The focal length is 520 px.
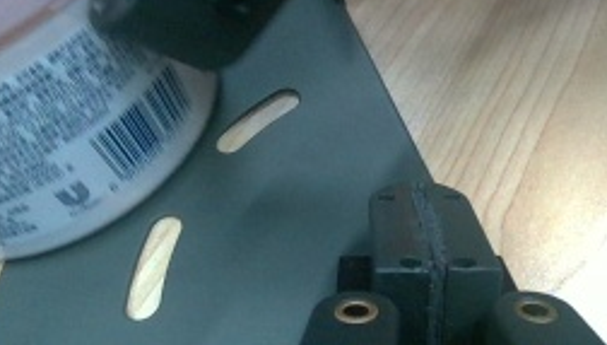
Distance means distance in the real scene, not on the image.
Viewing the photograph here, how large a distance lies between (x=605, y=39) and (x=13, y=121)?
0.142 meters

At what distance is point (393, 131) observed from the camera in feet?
0.429

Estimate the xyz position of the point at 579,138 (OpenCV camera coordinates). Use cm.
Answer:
(6.7, -0.8, 12.1)

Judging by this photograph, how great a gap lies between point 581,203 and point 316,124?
67 millimetres

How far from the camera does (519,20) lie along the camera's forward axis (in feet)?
0.485

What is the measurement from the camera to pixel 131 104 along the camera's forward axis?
11.5cm

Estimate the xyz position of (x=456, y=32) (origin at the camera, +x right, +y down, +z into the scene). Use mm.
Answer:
(44, -40, 149)

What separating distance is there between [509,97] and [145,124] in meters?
0.089

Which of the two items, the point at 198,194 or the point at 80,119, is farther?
the point at 198,194

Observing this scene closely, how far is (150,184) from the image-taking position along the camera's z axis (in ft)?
0.424

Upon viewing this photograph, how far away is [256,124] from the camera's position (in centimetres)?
14.1

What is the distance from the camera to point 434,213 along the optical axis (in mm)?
84

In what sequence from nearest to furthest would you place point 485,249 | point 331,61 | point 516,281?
point 485,249
point 516,281
point 331,61

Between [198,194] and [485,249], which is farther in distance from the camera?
[198,194]

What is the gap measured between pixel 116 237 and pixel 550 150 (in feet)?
0.346

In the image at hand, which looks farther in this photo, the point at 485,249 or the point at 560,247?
the point at 560,247

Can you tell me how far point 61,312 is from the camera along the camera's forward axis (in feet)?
0.392

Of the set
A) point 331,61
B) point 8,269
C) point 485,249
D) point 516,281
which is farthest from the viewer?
point 331,61

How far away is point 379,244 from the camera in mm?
76

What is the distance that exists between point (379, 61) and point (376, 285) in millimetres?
90

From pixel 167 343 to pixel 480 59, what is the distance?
10.6 centimetres

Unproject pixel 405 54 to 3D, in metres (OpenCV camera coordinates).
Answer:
(0.029, -0.033, 0.148)

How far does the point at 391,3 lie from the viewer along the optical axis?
16.1 cm
